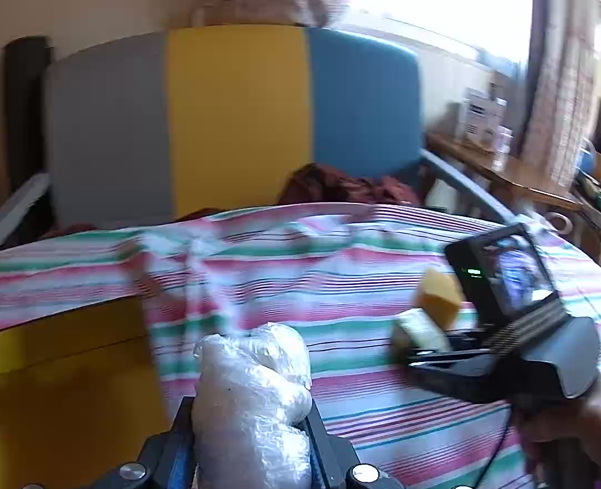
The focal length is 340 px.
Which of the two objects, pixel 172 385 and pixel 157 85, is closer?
pixel 172 385

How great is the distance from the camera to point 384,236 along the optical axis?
18.07 inches

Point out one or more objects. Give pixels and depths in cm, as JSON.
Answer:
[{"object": "bench", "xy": [360, 417], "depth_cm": 24.1}, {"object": "open gold-lined box", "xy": [55, 373], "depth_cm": 23.4}]

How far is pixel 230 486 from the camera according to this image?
2.74 inches

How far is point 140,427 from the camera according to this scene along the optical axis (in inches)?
8.21

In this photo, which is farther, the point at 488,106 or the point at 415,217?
the point at 488,106

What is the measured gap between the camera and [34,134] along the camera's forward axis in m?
0.765

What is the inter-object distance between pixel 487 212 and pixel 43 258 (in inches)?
35.96

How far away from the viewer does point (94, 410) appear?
0.699 ft

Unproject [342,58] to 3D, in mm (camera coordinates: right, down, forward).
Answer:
(137, -540, 876)

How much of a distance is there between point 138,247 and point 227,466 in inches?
14.64

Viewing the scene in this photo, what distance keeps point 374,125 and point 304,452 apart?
98.6 centimetres

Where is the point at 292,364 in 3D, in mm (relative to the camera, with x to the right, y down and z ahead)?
(-2, 35, 96)

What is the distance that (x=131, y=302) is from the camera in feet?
0.842

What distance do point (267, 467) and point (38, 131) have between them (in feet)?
3.673

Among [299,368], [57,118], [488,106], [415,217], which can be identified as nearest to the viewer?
[299,368]

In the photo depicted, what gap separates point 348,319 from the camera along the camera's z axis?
337mm

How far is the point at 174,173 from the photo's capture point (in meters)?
0.863
